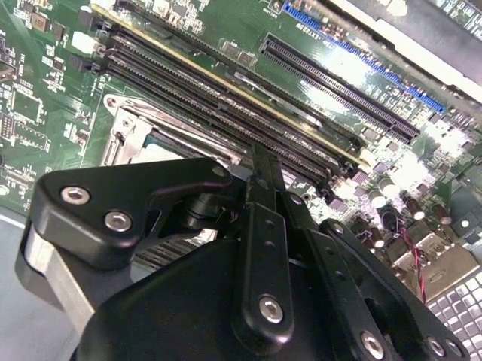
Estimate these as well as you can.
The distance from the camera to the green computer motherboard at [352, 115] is 0.158 metres.
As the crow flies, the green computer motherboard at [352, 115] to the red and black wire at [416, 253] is 0.086 metres.
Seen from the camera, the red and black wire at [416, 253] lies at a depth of 0.166 metres.
